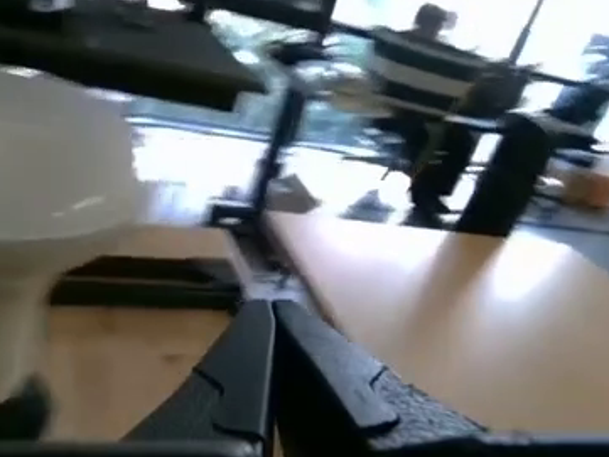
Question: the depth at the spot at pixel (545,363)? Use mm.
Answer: 776 millimetres.

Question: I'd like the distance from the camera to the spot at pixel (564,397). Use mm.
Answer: Depth: 716 millimetres.

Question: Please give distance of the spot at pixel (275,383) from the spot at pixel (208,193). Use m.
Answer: The distance is about 2.520 metres.

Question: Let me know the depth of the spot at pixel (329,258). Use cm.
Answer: Around 85.6 centimetres.

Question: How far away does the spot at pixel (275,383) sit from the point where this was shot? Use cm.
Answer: Close to 8.3 centimetres.

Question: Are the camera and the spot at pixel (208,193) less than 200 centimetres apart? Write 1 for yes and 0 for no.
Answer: 0

